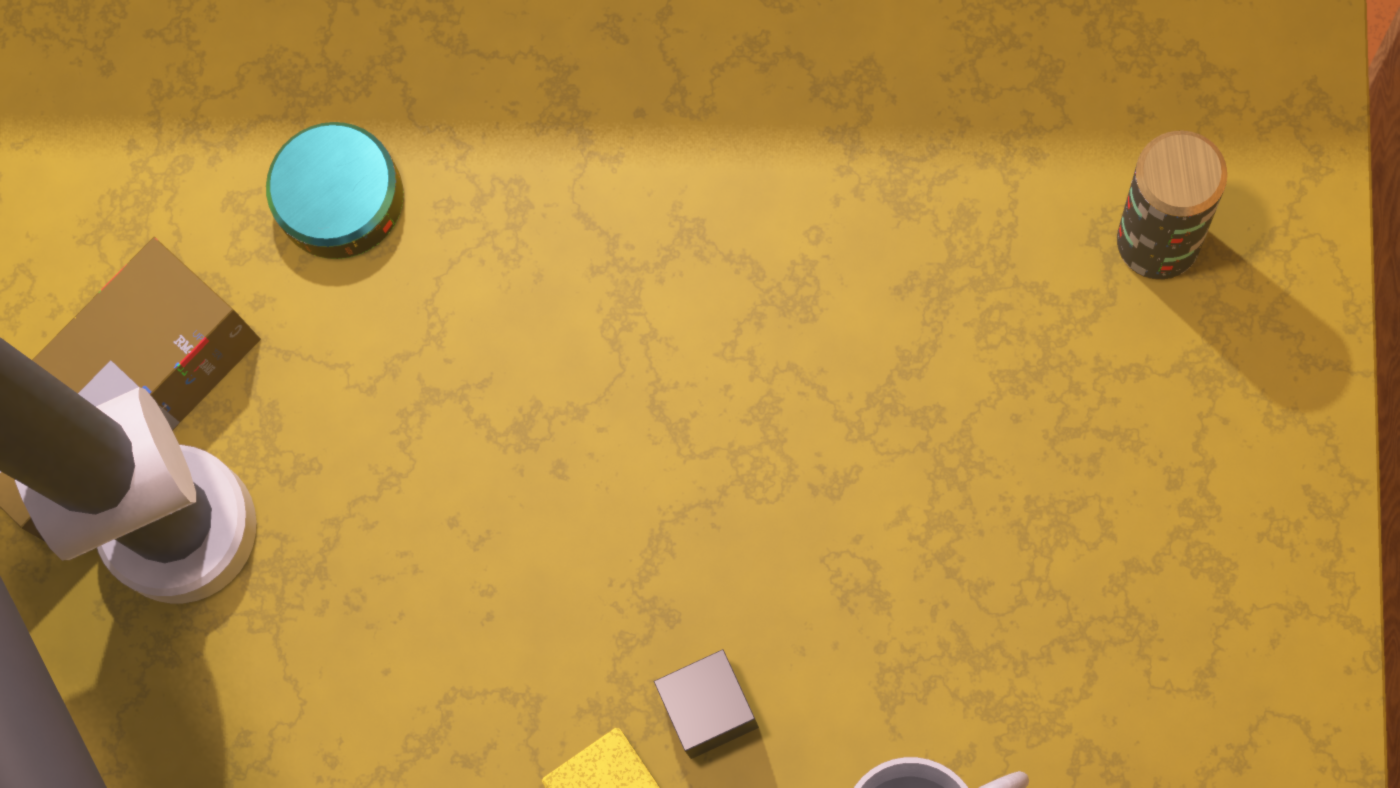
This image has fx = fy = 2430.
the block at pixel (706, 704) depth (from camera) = 1.45 meters
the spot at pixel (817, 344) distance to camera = 1.55 meters
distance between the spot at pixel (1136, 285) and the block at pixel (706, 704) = 0.38 meters
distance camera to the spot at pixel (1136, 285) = 1.54 meters
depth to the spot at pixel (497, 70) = 1.62 meters
